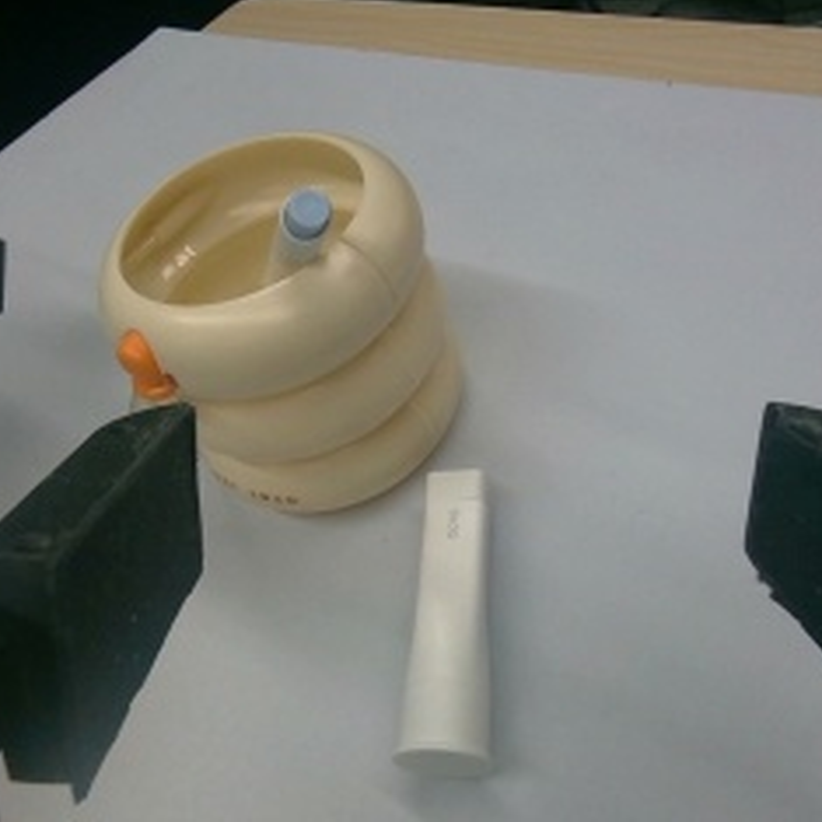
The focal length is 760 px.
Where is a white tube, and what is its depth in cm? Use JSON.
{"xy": [445, 750], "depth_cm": 18.9}
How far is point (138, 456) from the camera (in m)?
0.082
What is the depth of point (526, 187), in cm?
35.6
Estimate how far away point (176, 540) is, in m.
0.090
